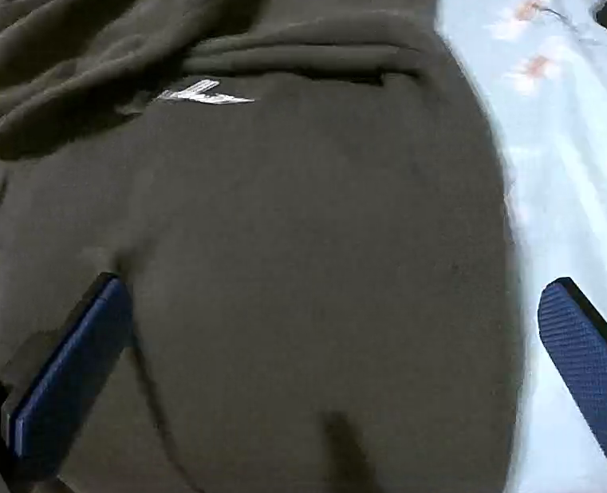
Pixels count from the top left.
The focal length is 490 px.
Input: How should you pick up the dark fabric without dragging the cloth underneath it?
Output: Pinch a raised fold of the dark fabric lightly and lift it straight up before moving it.
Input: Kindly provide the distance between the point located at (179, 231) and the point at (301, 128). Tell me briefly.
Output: I'd say 7.1 centimetres.
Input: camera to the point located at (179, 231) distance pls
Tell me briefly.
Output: 20.7 centimetres, roughly.
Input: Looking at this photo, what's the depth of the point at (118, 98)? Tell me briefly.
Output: Around 25.7 centimetres.
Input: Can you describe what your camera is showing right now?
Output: A dark brownish garment with a small white mark lies over a pale, flower-patterned cloth, with my two blue gripper fingers at the sides.
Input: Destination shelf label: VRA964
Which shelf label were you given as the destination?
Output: The destination shelf label is VRA964.
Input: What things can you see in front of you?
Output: I see a dark garment with a small white mark, a pale floral cloth and two blue gripper fingers.
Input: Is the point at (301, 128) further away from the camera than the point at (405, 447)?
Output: yes
